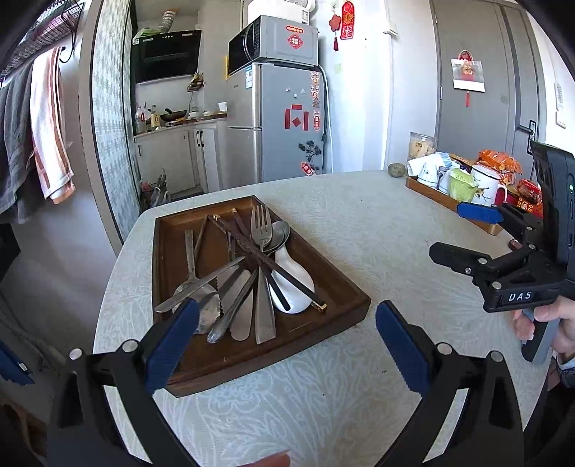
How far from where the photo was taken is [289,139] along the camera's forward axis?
97.3 centimetres

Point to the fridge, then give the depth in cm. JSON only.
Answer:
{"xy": [280, 121], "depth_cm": 90.3}

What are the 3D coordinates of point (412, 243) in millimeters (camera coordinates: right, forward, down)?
(192, 296, 8)

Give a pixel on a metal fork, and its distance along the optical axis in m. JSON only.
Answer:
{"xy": [260, 230], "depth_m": 0.279}

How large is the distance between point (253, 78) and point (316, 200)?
69.7 centimetres

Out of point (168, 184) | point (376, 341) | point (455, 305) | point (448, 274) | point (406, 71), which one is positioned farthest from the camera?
point (168, 184)

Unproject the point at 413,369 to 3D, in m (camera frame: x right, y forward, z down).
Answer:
(0.048, 0.062, 0.050)

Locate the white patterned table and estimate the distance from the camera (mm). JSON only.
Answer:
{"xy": [377, 234], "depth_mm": 320}

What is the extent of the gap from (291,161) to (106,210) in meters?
0.838

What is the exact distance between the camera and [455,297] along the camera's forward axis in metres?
0.196

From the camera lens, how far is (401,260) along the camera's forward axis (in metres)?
0.262

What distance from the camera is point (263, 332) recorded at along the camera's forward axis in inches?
6.43

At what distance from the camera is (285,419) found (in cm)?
11.3

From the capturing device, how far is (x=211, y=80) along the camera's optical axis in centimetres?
165.3

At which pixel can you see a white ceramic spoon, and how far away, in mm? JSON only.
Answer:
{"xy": [288, 286], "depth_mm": 188}

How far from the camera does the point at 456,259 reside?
0.125 meters

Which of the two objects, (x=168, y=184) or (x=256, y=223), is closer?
(x=256, y=223)

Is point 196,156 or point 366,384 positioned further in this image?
point 196,156

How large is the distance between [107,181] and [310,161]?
3.265 feet

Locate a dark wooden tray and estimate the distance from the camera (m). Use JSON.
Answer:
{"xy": [334, 283], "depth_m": 0.206}

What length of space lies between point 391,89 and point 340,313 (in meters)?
1.154

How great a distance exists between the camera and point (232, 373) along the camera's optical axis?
0.129 meters
